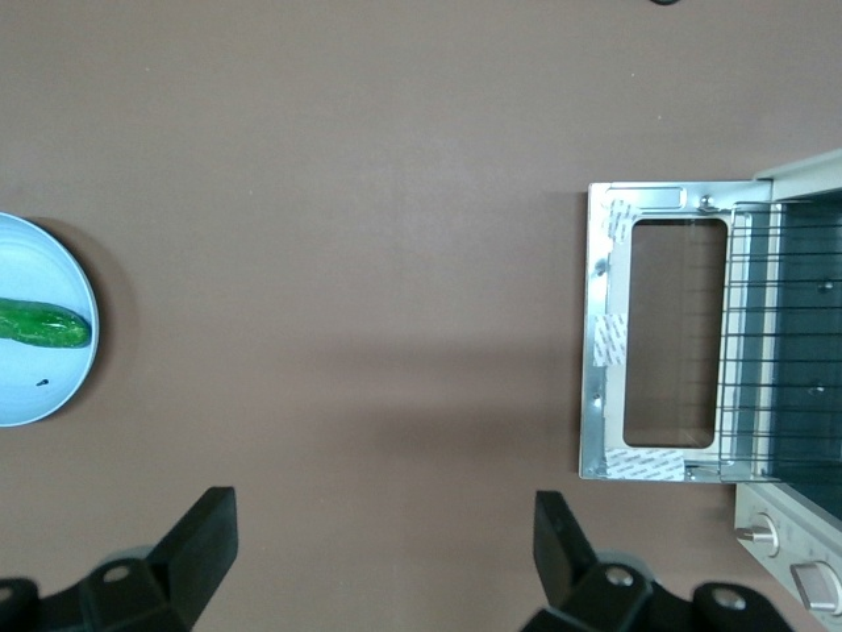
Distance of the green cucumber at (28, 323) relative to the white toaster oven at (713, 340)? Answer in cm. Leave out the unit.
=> 70.4
